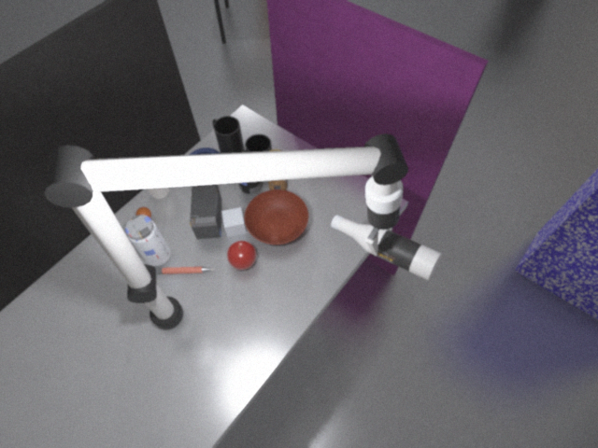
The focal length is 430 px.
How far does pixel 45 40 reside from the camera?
108.5 cm

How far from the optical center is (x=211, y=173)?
584 millimetres

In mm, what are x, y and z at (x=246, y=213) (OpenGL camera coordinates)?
(-137, 28, -1107)

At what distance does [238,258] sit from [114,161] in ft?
1.651

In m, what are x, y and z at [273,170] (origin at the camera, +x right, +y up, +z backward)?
(-0.037, 0.076, -0.608)

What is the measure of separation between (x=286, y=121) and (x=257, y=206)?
1.816ft

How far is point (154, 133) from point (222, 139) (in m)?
0.526

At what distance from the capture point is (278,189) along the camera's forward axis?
1.162 metres

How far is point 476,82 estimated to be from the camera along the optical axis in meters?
0.974

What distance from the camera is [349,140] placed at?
1416 millimetres

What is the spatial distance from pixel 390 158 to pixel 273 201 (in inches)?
21.62

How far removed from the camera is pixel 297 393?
165.0 centimetres

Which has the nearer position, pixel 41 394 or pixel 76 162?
pixel 76 162

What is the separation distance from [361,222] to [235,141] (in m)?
0.409

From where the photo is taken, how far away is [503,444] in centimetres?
155.4

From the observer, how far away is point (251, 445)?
1560mm

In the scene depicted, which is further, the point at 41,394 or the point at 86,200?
the point at 41,394

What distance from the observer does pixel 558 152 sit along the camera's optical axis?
7.326 ft

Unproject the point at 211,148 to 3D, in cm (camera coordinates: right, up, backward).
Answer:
(-25.5, 21.9, -124.2)

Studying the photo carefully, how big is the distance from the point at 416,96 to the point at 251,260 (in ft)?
1.950
